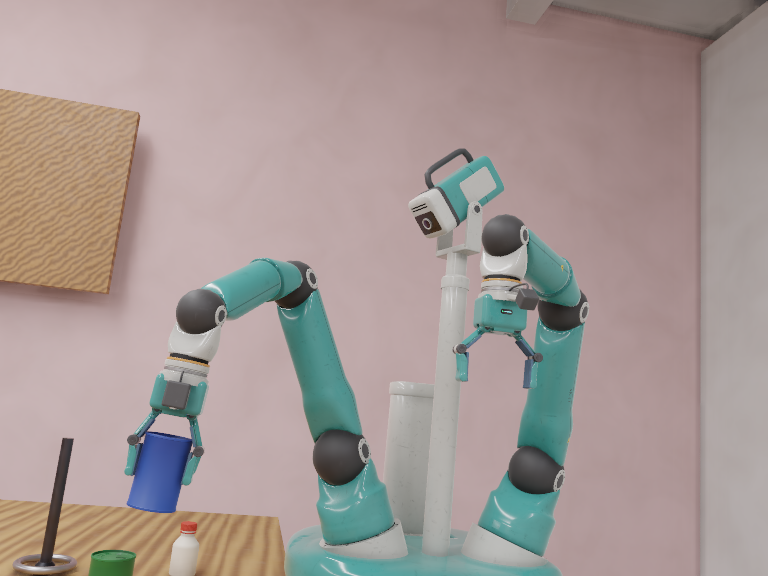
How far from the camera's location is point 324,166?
3.408m

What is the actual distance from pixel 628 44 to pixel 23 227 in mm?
3541

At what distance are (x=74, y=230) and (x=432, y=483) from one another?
2.398m

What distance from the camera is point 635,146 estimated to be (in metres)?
3.814

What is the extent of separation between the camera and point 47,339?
118.01 inches

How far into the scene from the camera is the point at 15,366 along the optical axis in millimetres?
2951

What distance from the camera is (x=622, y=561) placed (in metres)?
3.372

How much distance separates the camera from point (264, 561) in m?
1.456

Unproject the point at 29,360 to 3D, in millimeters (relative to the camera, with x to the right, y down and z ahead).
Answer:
(-1656, 339, 2967)

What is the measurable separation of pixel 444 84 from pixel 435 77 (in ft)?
0.212

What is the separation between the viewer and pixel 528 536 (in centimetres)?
117.7

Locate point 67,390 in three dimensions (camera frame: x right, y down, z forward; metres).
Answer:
(-1.484, 0.481, 2.978)

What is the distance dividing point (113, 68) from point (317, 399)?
279.4 centimetres

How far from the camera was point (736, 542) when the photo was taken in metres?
3.225

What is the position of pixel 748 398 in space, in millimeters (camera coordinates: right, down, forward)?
(1877, 569, 3270)

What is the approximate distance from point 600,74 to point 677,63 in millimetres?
551

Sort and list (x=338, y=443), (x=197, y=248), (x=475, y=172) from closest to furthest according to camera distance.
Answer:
(x=338, y=443) < (x=475, y=172) < (x=197, y=248)

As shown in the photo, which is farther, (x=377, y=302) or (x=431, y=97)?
(x=431, y=97)

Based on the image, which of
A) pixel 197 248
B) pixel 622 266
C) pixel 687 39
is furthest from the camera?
pixel 687 39

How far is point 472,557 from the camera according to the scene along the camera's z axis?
3.890ft

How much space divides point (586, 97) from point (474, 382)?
1849 mm

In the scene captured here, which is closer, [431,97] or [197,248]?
[197,248]

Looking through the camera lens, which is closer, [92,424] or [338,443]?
[338,443]
